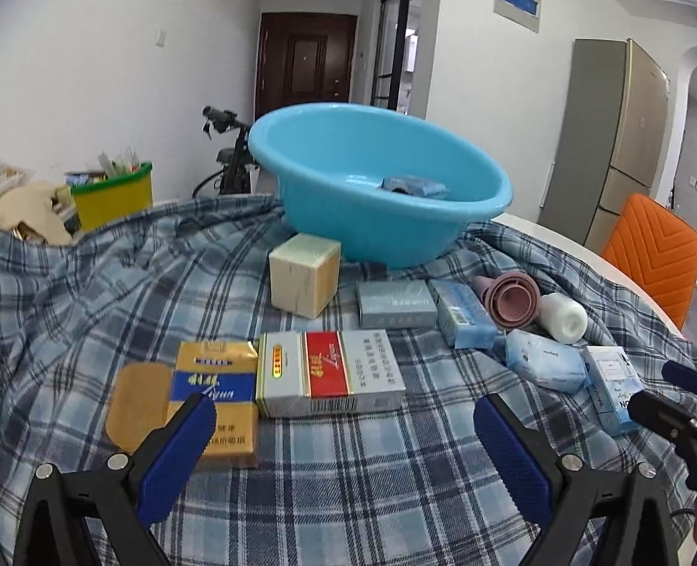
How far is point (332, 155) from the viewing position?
45.0cm

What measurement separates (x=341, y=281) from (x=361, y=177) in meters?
0.244

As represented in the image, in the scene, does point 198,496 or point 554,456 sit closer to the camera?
point 554,456

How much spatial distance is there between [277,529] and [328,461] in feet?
0.168

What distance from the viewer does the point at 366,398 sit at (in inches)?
7.02

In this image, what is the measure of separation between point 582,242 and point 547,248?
1546 millimetres

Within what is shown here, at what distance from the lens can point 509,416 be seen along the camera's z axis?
8.5 cm

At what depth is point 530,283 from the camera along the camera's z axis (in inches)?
10.28

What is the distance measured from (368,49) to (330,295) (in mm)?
3456

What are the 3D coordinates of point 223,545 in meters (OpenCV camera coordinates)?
(-0.063, 0.129, 0.104)

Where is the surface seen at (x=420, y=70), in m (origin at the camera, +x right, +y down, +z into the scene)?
(0.401, -1.205, 1.421)

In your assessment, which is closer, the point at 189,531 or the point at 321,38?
the point at 189,531

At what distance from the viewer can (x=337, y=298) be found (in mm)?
290

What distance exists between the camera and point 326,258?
0.251 meters

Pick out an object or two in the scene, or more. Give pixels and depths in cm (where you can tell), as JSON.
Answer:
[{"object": "yellow pack", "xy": [217, 395]}, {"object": "blue basin", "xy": [371, 227], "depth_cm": 27.9}]

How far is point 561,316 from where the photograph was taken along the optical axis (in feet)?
0.738

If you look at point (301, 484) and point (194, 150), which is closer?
point (301, 484)

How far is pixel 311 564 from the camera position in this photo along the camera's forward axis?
103mm
